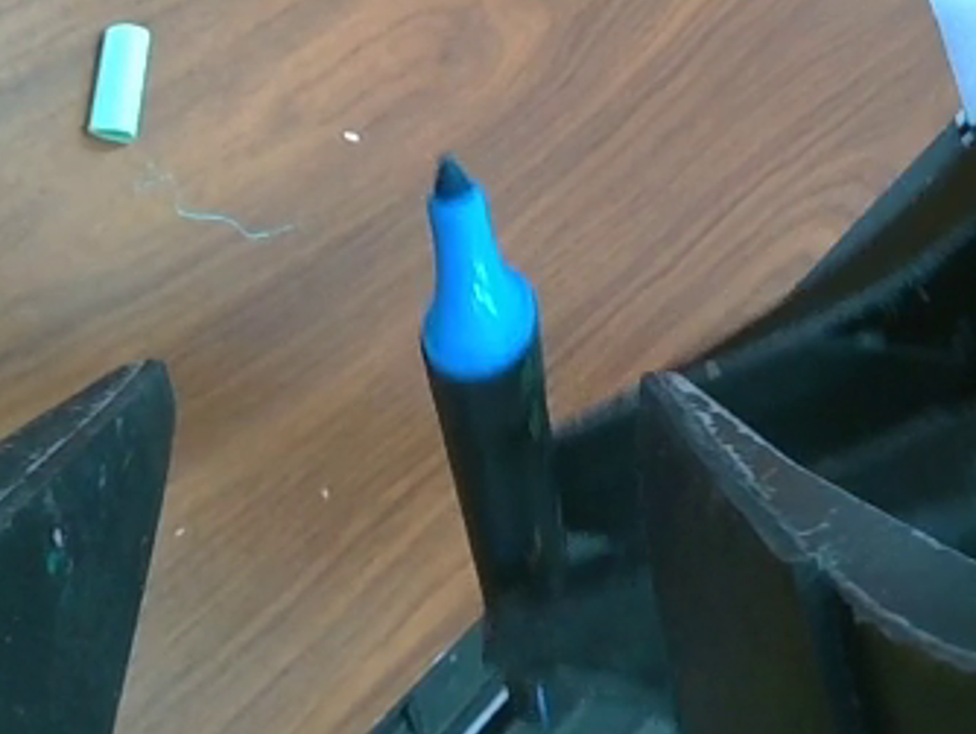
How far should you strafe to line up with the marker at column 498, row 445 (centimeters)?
Estimate: 1.3 cm right.
